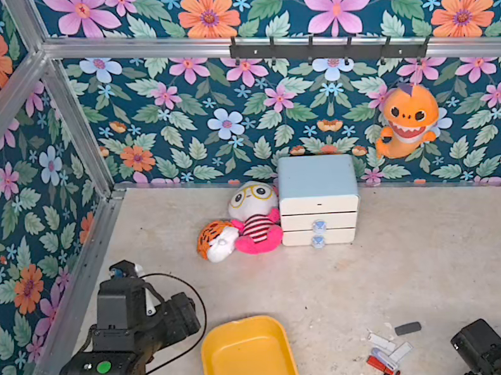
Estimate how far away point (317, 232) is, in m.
1.046
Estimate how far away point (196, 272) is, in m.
1.077
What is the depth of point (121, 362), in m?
0.539
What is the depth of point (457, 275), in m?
1.056
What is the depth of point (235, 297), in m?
1.033
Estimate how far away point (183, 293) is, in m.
0.723
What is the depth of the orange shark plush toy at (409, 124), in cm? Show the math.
Real size ≈ 11.4 cm
Edges: (383, 119), (435, 128)
Apparent size = √((435 - 383)² + (128 - 119)²) = 53 px
Focal length ≈ 460 px
Depth = focal length × real size / apparent size = 460 × 11.4 / 53 = 98.9 cm
